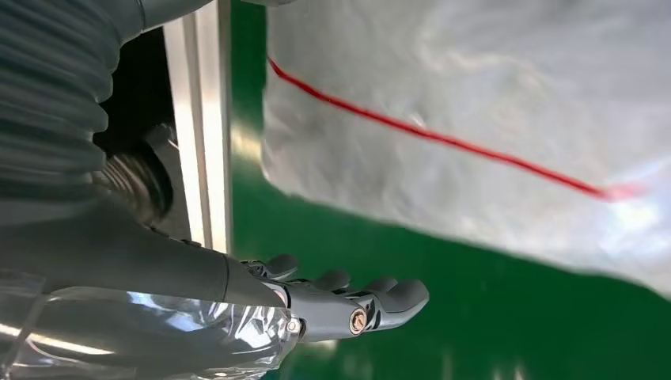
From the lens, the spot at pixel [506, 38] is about 214mm away.
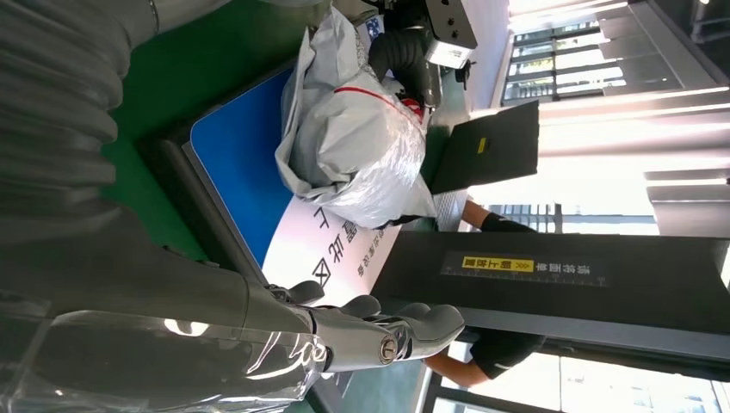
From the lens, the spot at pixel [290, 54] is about 425mm away.
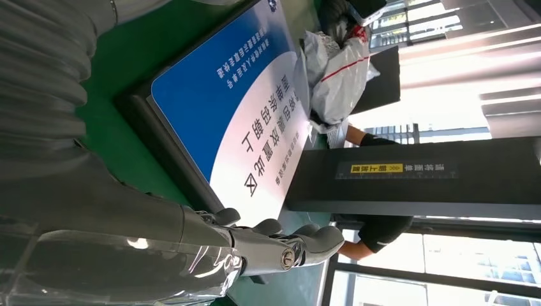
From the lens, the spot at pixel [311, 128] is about 737mm away.
